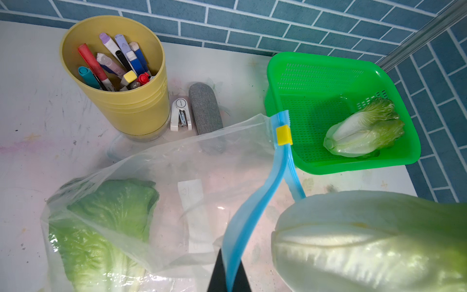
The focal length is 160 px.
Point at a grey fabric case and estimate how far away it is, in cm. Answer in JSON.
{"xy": [204, 108], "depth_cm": 35.3}
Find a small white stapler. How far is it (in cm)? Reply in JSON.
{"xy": [180, 115], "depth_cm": 34.5}
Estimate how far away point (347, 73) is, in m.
0.448
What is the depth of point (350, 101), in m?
0.518
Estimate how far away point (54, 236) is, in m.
0.213
